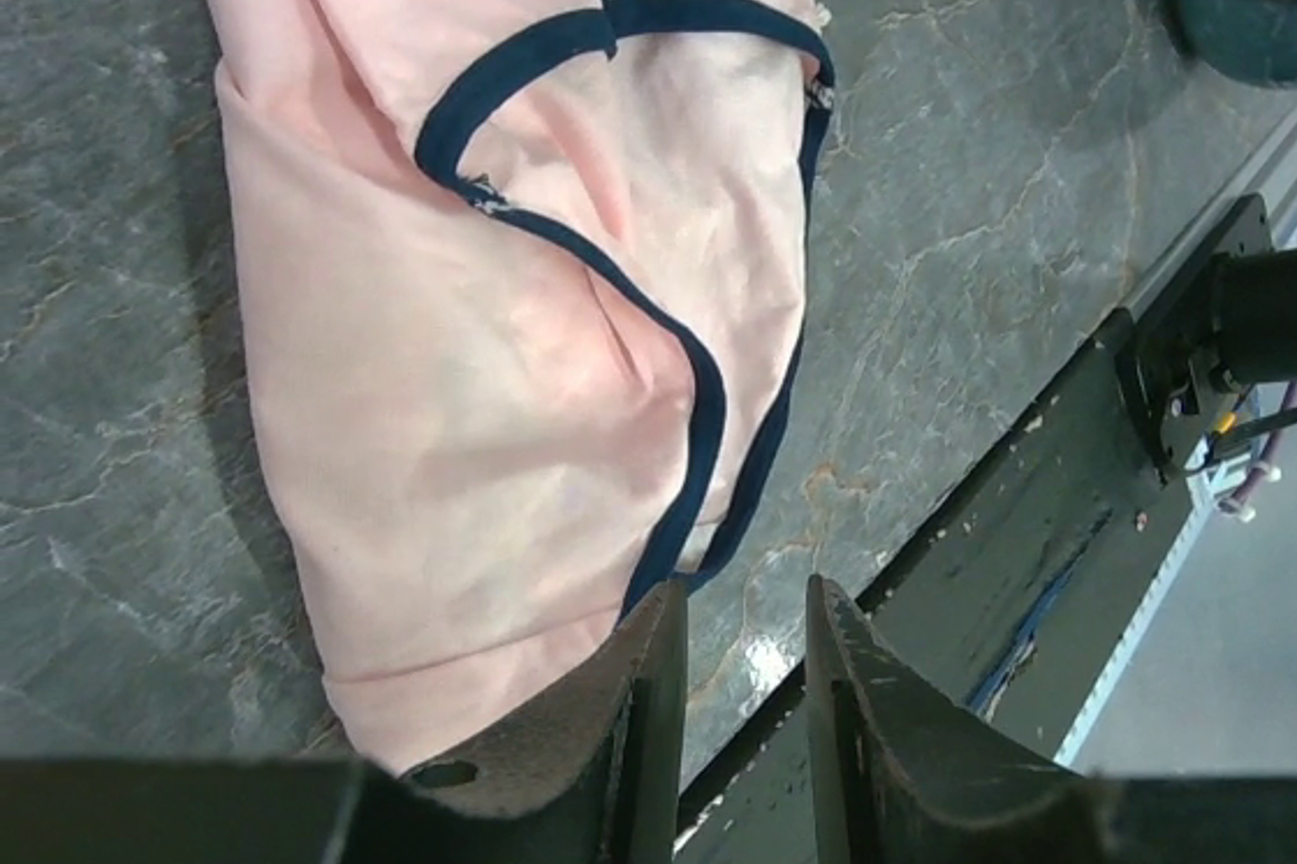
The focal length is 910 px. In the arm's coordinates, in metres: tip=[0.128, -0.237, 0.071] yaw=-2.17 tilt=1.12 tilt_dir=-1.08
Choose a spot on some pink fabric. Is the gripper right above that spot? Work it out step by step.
Pink fabric: at (471, 411)
Where the gripper would land: (583, 591)
Offset right in the picture ≈ -0.021 m
Offset up in the picture ≈ 0.035 m
Picture right, in the arm's axes = (cos(yaw), sin(yaw)) = (cos(-2.17), sin(-2.17)) = (-0.564, -0.826)
Picture up, in the arm's axes = (-sin(yaw), cos(yaw)) = (0.826, -0.564)
Move = offset right × picture right + offset up × picture up = -0.021 × (-0.564, -0.826) + 0.035 × (0.826, -0.564) = (0.041, -0.002) m
New position = tip + move = (0.128, -0.237) + (0.041, -0.002) = (0.169, -0.239) m
Length of the move = √(0.041² + (-0.002)²) = 0.041 m
Lined up (within 0.02 m)? 0.041 ≥ 0.02, so no
